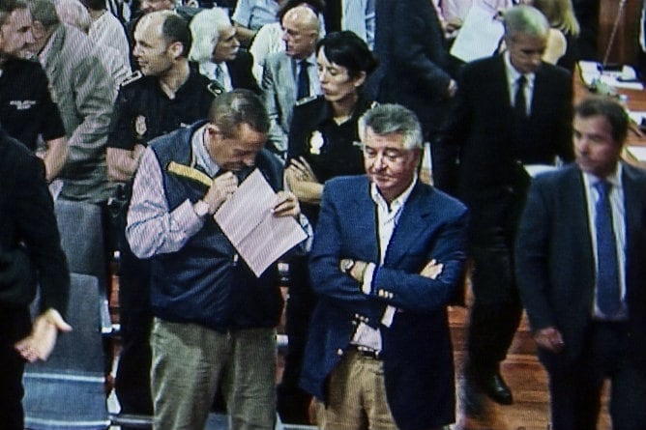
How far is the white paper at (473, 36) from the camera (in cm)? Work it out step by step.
Edge pixels: (488, 7), (463, 61)
Real size ≈ 25.7 cm
Size in pixels = √((488 − 463)² + (61 − 7)²) = 60 px
Focal length ≈ 2400 px
Depth = focal length × real size / size in pixels = 2400 × 25.7 / 60 = 1028.0 cm
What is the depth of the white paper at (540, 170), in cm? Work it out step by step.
Edge pixels: (524, 169), (557, 167)
Real size ≈ 12.4 cm
Size in pixels = √((557 − 524)² + (169 − 167)²) = 33 px
Depth = focal length × real size / size in pixels = 2400 × 12.4 / 33 = 901.8 cm
